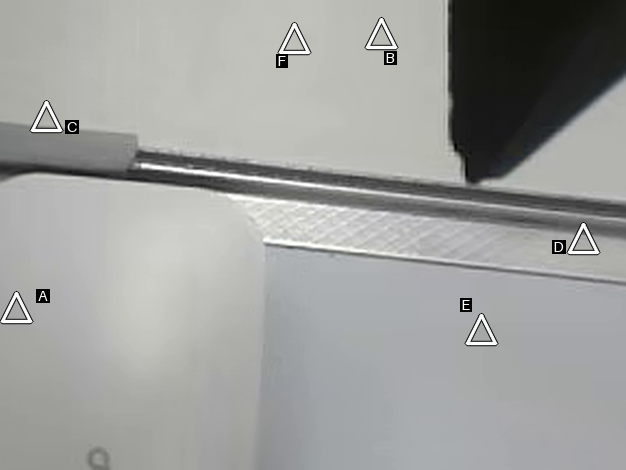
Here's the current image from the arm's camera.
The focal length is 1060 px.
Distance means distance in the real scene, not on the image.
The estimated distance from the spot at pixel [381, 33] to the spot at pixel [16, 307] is 11.8 centimeters.
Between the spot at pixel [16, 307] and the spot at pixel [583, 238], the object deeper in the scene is the spot at pixel [583, 238].
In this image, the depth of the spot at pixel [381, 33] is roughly 27.1 centimeters.
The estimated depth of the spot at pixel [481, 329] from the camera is 25.3 centimeters.
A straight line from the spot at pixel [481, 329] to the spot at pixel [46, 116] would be 11.3 centimeters long.
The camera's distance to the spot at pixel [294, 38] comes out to 26.6 centimeters.
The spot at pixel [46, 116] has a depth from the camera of 24.8 centimeters.
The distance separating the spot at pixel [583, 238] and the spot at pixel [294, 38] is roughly 8.3 centimeters.
